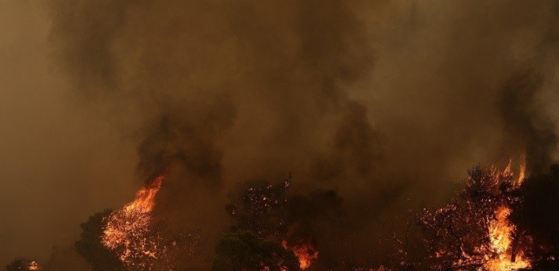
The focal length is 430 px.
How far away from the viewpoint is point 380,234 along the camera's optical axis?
6082 centimetres

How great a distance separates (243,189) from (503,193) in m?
32.4

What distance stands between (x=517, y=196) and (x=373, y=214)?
992 inches

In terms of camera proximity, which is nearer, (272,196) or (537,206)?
(537,206)

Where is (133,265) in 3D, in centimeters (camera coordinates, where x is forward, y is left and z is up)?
(5442, 1849, -1646)

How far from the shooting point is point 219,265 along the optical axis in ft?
131

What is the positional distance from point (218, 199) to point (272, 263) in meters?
37.2

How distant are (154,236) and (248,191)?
13.5 meters

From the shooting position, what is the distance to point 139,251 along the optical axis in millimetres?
54755

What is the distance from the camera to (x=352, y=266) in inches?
2007

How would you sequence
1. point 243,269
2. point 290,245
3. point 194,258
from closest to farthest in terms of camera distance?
point 243,269, point 290,245, point 194,258

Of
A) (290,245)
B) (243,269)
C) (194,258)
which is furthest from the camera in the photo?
(194,258)

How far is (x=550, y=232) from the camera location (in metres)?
39.2

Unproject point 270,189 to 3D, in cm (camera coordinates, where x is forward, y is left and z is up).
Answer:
(5817, 123, -732)

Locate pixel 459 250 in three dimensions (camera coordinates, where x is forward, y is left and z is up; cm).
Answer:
(4481, -1881, -1207)

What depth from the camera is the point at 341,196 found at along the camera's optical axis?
221ft

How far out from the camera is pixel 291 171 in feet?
236

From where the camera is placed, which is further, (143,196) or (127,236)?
(143,196)

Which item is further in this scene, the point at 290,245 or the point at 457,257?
the point at 290,245

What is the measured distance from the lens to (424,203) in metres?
67.2

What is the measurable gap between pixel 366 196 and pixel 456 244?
2367 cm

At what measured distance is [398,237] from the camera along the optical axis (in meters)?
58.5

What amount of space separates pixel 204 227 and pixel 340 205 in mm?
23803
